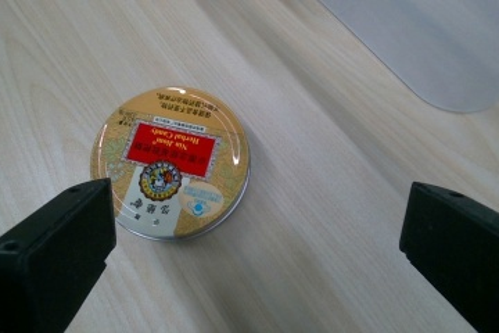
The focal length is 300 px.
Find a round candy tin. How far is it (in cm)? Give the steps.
Location: (171, 153)
Opposite edges: (136, 97), (210, 228)
Size in the image = sqrt((210 - 136)^2 + (228 - 97)^2) = 150 px
Physical size: about 7.0 cm
Depth = focal length * physical size / size in the image = 300 * 7.0 / 150 = 14.0 cm
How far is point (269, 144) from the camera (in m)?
0.156
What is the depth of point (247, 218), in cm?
14.5
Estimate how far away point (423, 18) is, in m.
0.177
